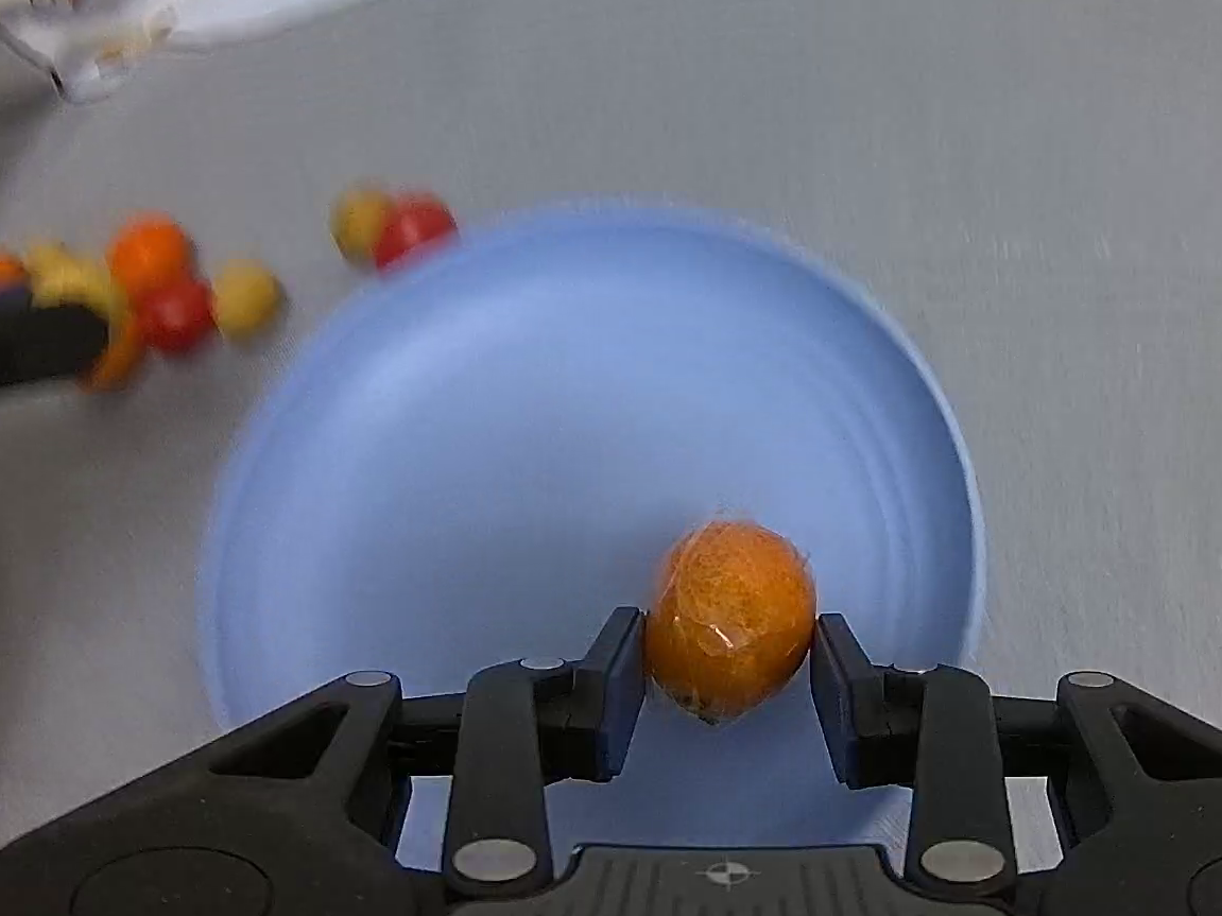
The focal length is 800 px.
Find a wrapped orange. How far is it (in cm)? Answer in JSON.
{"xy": [730, 622], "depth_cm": 12.9}
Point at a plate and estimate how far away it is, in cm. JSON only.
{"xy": [527, 413], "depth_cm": 22.7}
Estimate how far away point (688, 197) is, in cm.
26.7
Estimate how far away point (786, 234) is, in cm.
25.5
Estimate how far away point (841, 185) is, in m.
0.26
